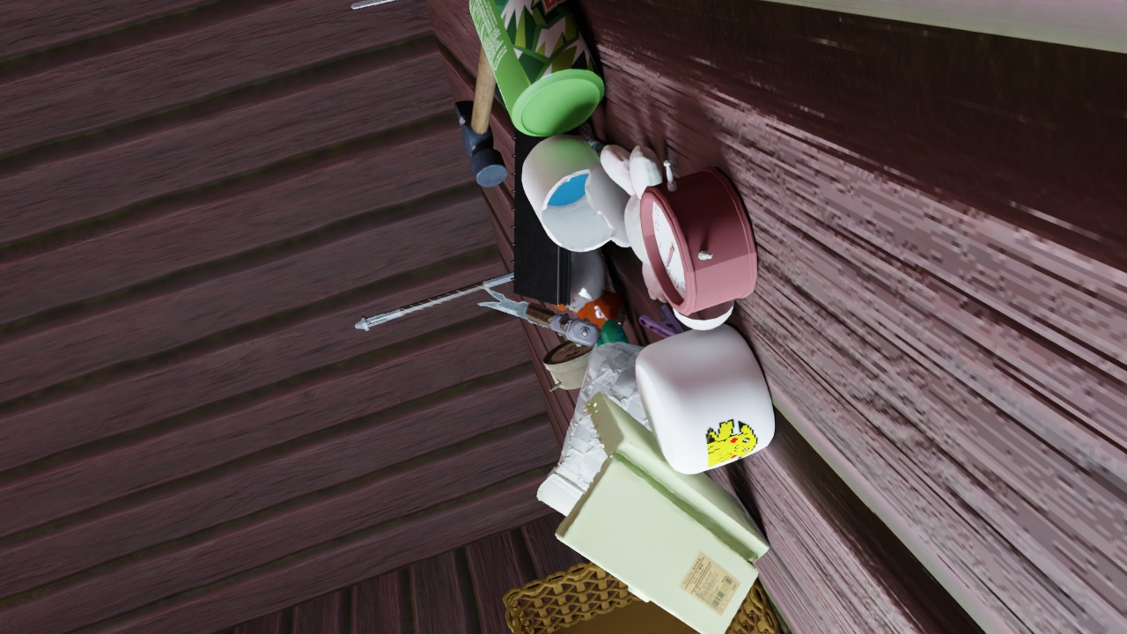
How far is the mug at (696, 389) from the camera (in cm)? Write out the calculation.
Opposite edges: (683, 332), (729, 463)
True size ~ 9.7 cm
Apparent size = sqrt((729 - 683)**2 + (463 - 332)**2) = 139 px
Focal length ~ 810 px
Depth = focal length * true size / apparent size = 810 * 9.7 / 139 = 56.5 cm
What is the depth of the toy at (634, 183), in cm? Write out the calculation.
Opposite edges: (611, 144), (666, 301)
True size ~ 12.4 cm
Apparent size = sqrt((666 - 611)**2 + (301 - 144)**2) = 166 px
Depth = focal length * true size / apparent size = 810 * 12.4 / 166 = 60.5 cm
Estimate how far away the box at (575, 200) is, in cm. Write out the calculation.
Opposite edges: (556, 135), (623, 247)
True size ~ 11.1 cm
Apparent size = sqrt((623 - 556)**2 + (247 - 135)**2) = 131 px
Depth = focal length * true size / apparent size = 810 * 11.1 / 131 = 68.6 cm
